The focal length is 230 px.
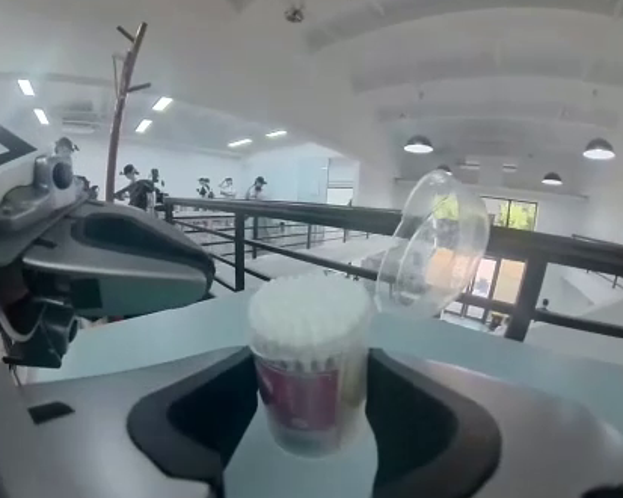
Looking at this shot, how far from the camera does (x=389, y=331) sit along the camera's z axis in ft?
1.767

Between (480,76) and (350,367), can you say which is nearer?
(350,367)

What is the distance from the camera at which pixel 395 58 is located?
309.0cm

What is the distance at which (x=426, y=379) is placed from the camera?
6.0 centimetres

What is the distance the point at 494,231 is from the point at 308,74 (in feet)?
13.931

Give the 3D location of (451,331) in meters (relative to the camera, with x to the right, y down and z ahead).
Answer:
(0.369, 0.221, 0.530)

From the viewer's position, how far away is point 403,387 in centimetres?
6.4

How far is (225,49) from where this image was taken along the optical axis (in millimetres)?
2484

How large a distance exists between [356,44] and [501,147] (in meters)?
4.269

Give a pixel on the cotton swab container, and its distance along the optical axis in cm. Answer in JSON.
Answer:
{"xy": [305, 368], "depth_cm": 7.3}

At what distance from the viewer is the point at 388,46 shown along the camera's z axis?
2869 millimetres

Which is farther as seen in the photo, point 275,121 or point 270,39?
point 275,121

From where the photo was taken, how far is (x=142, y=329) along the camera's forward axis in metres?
0.437

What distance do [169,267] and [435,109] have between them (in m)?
5.683

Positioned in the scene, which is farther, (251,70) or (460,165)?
(460,165)

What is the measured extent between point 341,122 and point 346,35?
1.835 meters

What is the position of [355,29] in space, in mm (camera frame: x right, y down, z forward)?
(672, -3431, 2662)

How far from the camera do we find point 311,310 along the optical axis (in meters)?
0.084
